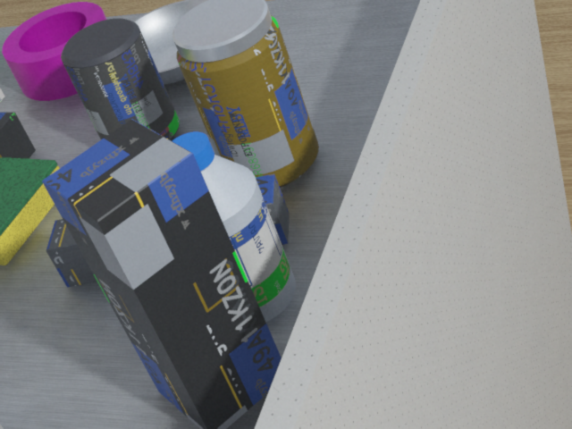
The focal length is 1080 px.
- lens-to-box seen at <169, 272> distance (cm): 63
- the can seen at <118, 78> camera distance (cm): 93
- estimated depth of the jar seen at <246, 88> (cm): 82
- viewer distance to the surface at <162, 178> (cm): 60
